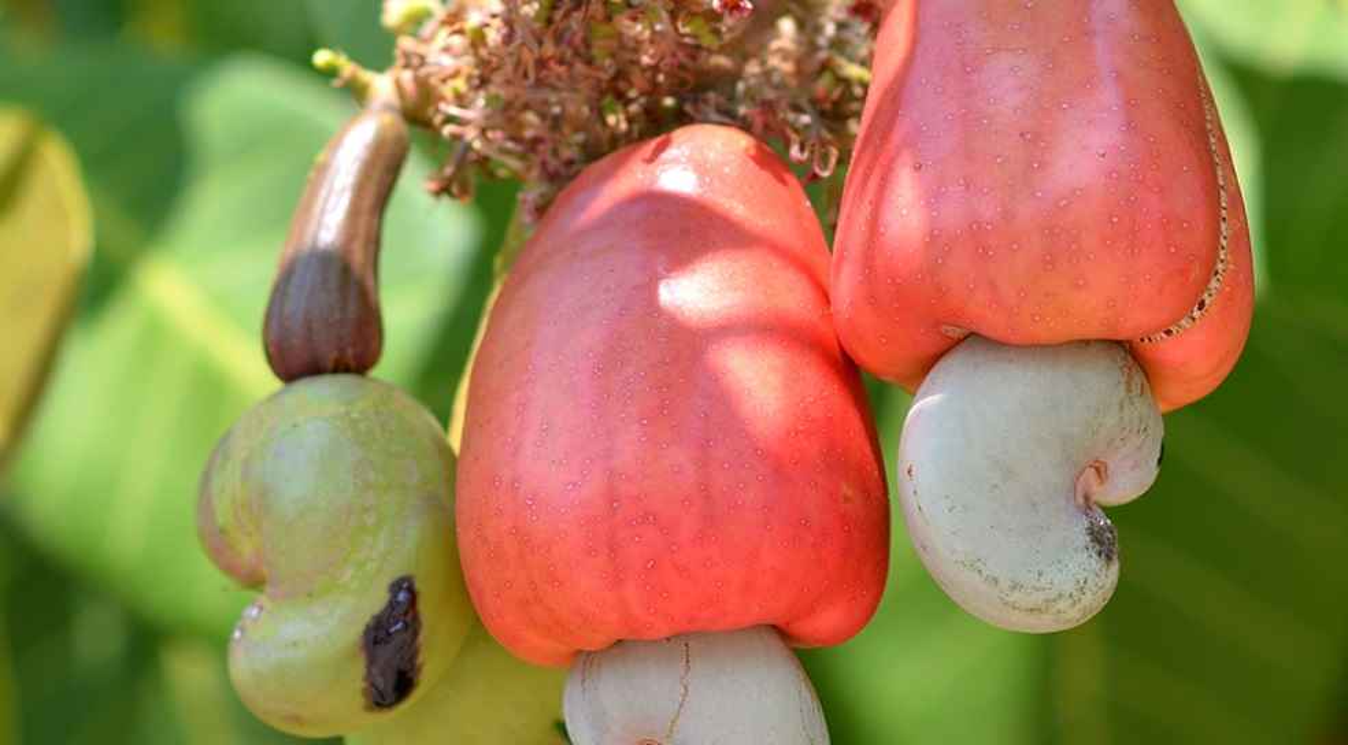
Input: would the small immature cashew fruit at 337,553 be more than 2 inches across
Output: no
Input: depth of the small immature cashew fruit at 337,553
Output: Somewhere near 0.323 metres.
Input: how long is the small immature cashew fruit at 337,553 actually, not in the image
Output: I make the small immature cashew fruit at 337,553 about 0.040 metres.
